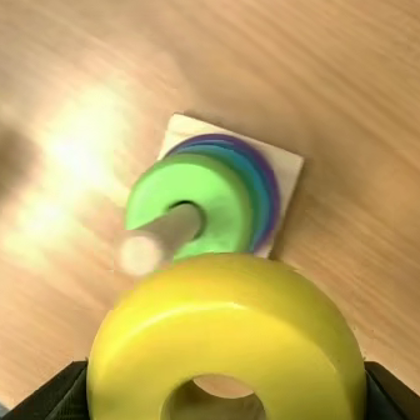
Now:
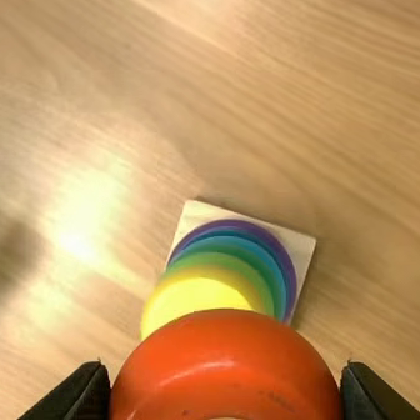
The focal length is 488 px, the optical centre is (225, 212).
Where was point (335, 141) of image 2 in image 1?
[338, 64]
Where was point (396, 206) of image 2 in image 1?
[395, 135]
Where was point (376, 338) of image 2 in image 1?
[362, 266]
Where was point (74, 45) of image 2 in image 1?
out of view
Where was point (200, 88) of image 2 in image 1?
out of view
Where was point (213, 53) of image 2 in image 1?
out of view
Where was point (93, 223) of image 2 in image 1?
[86, 133]
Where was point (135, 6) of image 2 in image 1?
out of view
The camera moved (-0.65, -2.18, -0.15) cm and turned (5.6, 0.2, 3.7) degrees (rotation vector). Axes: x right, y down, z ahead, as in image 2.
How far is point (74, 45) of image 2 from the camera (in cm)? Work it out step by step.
Same point in image 1: out of view, so can't triangulate
Estimated depth: about 32.1 cm
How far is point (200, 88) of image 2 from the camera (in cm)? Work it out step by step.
Same point in image 1: out of view, so can't triangulate
Estimated depth: about 31.5 cm
